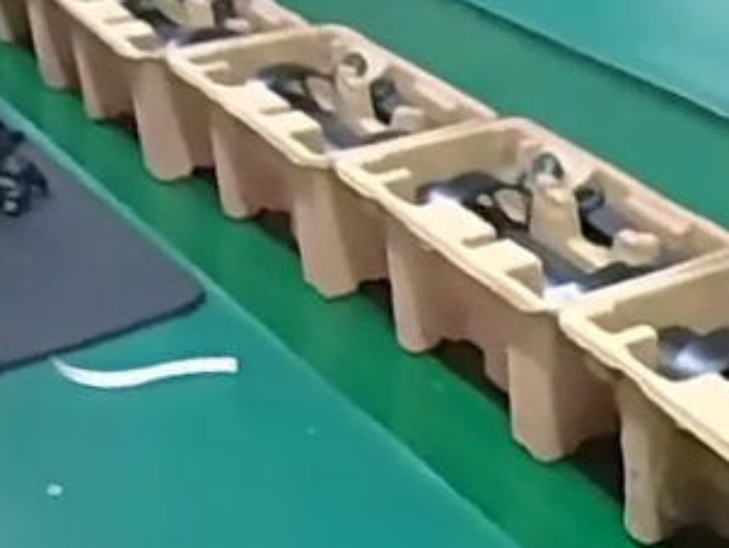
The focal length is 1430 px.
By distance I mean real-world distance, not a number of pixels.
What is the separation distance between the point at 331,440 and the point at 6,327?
10.24 inches

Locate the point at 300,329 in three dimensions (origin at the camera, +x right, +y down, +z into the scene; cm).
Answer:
(-4.2, 3.7, 97.5)

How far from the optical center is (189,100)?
1075mm

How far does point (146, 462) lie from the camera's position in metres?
0.80

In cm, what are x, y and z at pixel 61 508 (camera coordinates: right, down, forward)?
(-15.4, 12.0, 75.6)

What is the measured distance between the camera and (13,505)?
75.7 centimetres

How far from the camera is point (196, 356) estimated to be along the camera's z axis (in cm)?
89.3

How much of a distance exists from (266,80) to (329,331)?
0.20 meters

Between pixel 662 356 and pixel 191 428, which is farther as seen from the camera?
pixel 191 428

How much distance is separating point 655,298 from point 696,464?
0.308 feet

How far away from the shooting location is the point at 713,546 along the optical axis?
0.71 m

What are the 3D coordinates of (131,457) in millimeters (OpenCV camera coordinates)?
(-125, 100, 799)

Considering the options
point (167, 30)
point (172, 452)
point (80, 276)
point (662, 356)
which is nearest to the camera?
point (662, 356)

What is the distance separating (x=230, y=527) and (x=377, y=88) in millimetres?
386

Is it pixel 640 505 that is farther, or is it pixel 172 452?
pixel 172 452

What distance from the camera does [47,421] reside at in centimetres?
82.5

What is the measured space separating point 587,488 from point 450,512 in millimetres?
76

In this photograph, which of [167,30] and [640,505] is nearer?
[640,505]

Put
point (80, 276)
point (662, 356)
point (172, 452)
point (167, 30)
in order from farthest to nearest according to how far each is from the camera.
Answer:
point (167, 30)
point (80, 276)
point (172, 452)
point (662, 356)

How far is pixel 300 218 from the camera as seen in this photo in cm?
95.4

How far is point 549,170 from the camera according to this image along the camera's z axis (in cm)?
88.4

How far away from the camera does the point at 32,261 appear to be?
3.322 feet

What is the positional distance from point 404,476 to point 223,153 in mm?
345
